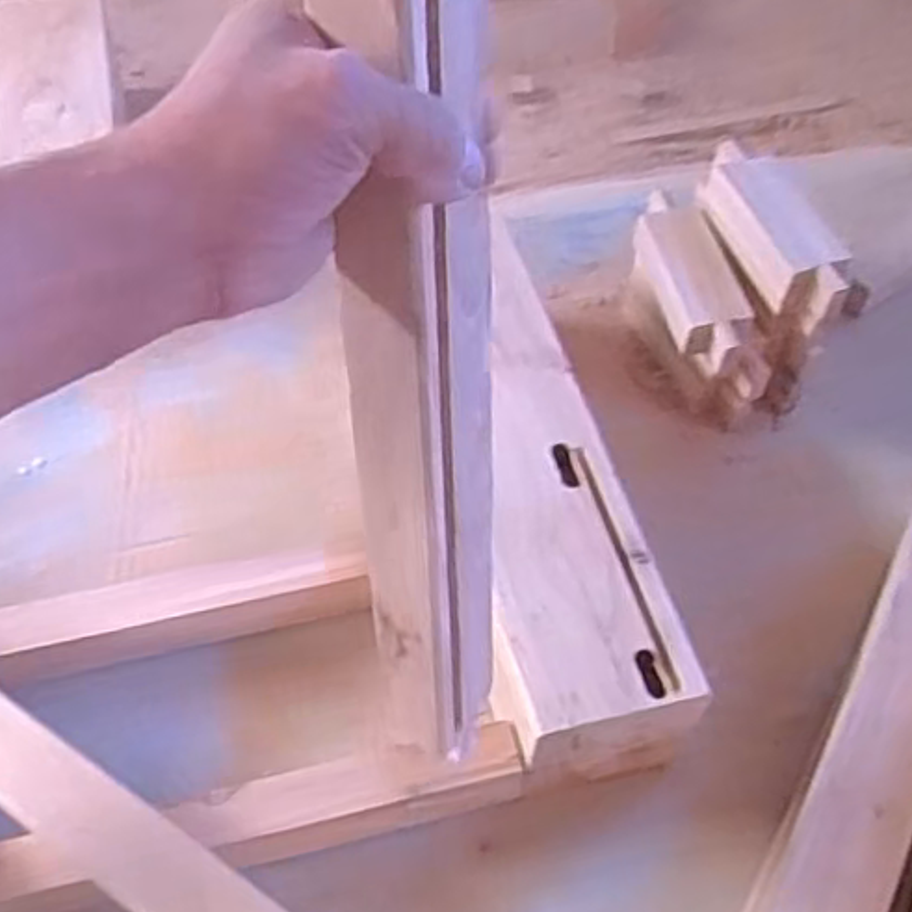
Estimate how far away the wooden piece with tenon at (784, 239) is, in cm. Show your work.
Edges: (714, 156), (835, 319)
Real size ≈ 16.5 cm
Size in pixels = √((835 − 714)² + (319 − 156)²) = 203 px
Focal length ≈ 1100 px
Distance from the camera = focal length × real size / size in pixels = 1100 × 16.5 / 203 = 89.4 cm
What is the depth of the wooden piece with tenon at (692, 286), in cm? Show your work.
Edges: (641, 216), (730, 365)
Real size ≈ 14.5 cm
Size in pixels = √((730 − 641)² + (365 − 216)²) = 174 px
Distance from the camera = focal length × real size / size in pixels = 1100 × 14.5 / 174 = 91.7 cm
